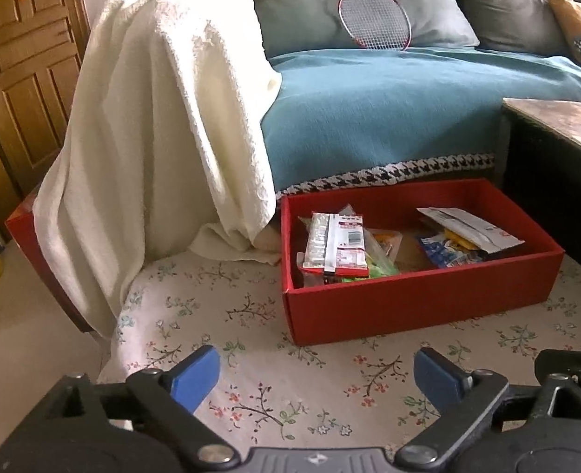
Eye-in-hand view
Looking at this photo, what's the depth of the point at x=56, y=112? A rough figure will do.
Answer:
Around 148 cm.
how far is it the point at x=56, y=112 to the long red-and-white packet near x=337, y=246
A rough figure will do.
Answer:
Around 188 cm.
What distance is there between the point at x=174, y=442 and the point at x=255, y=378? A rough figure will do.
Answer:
Around 24 cm.
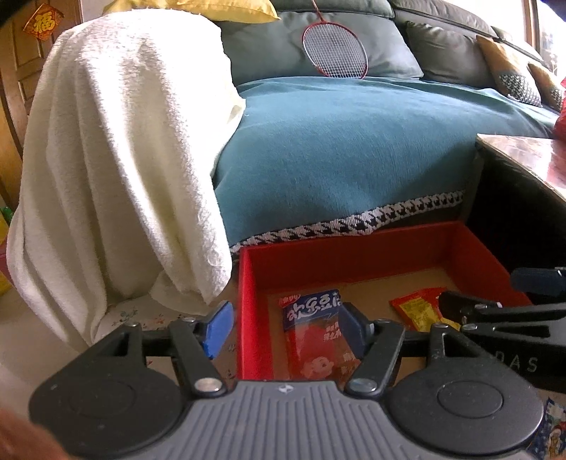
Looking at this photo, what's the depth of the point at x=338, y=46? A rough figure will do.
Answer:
Around 61 cm.
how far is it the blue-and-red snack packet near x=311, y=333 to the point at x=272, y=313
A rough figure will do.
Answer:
Around 6 cm.
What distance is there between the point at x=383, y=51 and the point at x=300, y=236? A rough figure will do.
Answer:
Around 80 cm.
